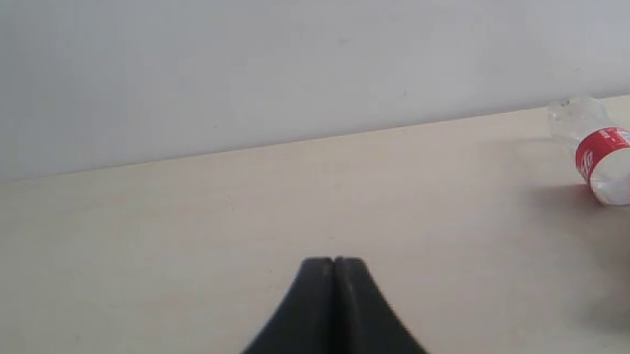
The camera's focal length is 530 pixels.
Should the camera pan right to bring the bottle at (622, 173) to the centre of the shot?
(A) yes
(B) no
A

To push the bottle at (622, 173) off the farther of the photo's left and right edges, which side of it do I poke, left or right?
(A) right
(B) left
A

